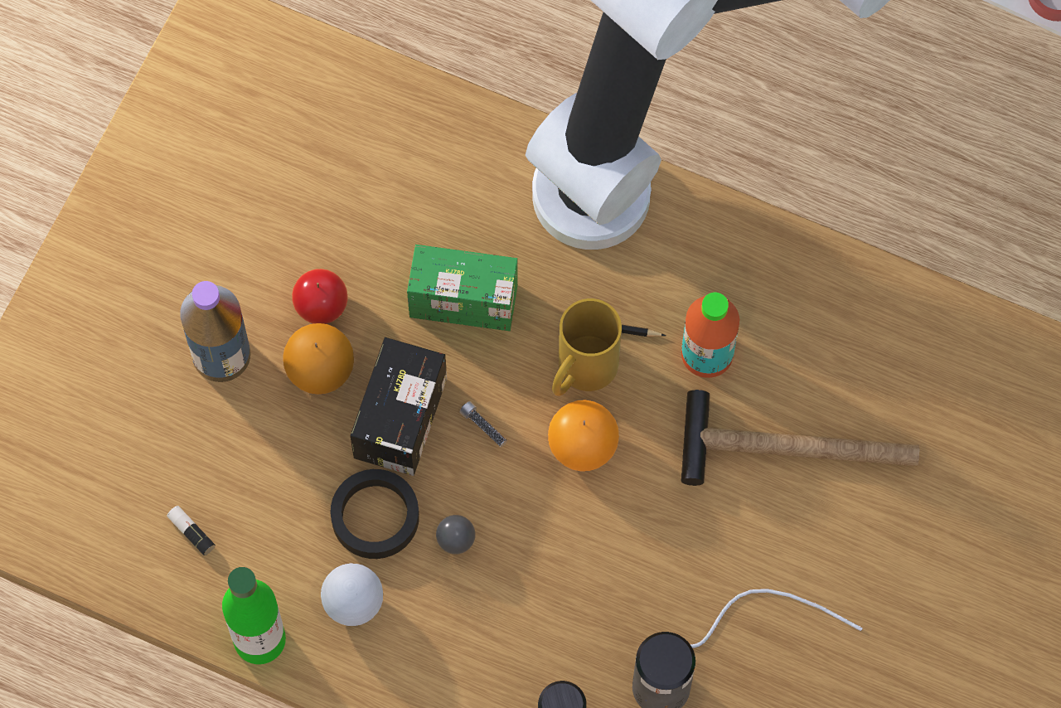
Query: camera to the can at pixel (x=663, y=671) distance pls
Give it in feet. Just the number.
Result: 10.6
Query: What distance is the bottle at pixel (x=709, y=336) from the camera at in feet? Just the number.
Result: 11.1
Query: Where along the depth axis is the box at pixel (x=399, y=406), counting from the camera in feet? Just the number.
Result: 11.1
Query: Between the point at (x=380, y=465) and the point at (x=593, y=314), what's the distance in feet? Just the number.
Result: 1.0
